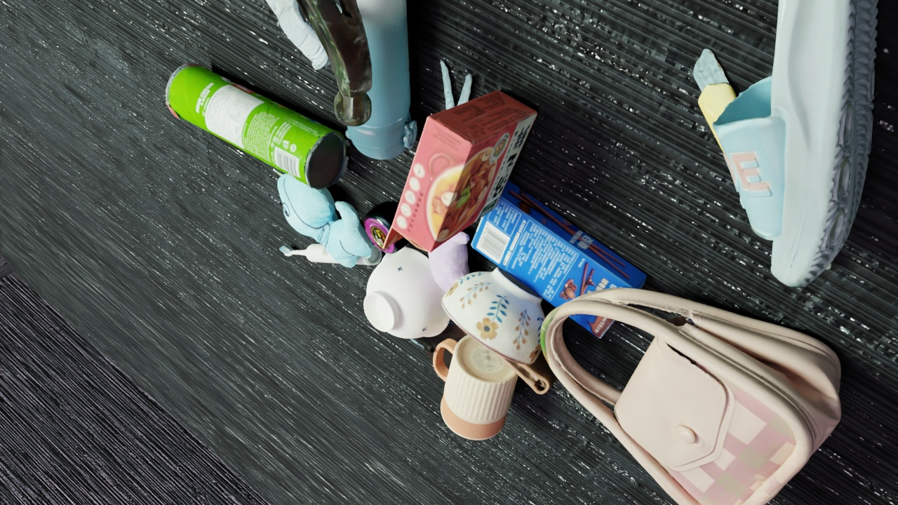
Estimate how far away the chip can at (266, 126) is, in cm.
74.4
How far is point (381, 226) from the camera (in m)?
0.712
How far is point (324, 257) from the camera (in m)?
0.867
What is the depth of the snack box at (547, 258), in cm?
60.5
